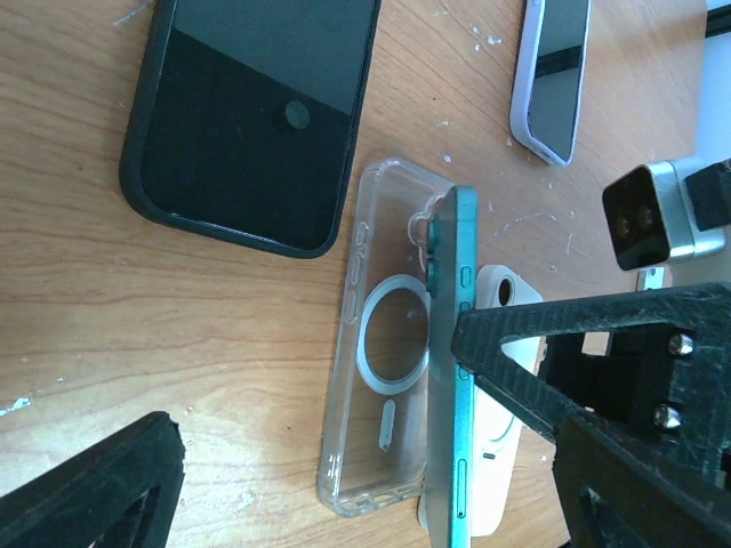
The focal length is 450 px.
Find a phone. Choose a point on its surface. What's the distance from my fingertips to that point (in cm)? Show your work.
Where the fingertips would meet: at (368, 439), depth ≈ 9.5 cm
Phone: at (242, 130), depth ≈ 14.0 cm
Forward = object depth - fingertip depth = 14.0 - 9.5 = 4.5 cm
Right of the fingertips ≈ -3.9 cm
Down from the fingertips ≈ -8.0 cm
Total distance = sqrt(forward^2 + right^2 + down^2) = sqrt(4.5^2 + (-3.9)^2 + (-8.0)^2) = 10.0 cm
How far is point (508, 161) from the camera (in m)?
0.278
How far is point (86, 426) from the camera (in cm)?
12.3
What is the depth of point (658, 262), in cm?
18.4
